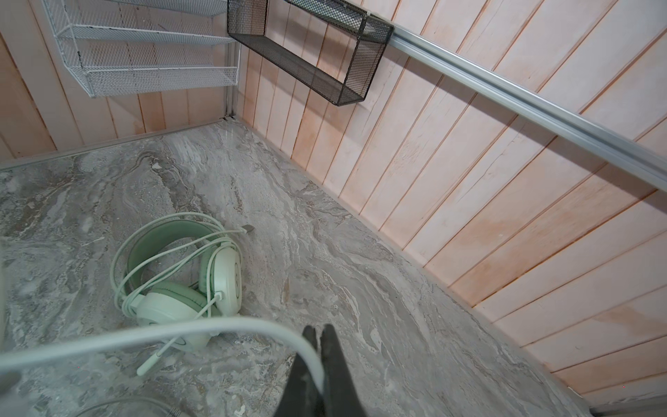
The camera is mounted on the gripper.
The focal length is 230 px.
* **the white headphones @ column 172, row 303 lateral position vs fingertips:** 171 millimetres left
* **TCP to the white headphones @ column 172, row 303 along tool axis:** 142 millimetres
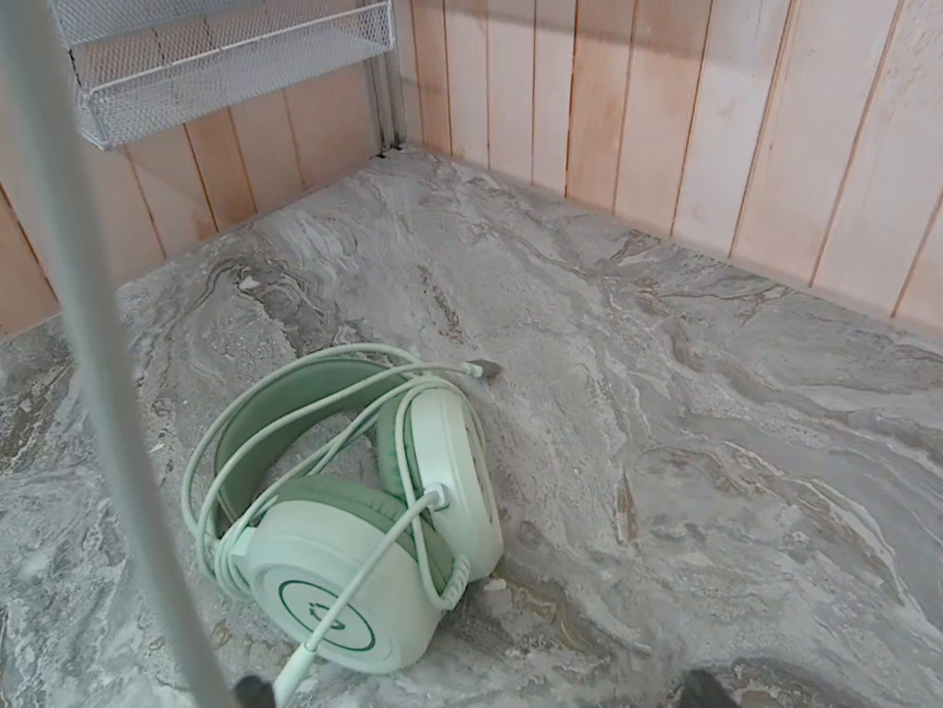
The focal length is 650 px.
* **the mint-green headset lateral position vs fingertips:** 46 millimetres left
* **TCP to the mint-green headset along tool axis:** 149 millimetres
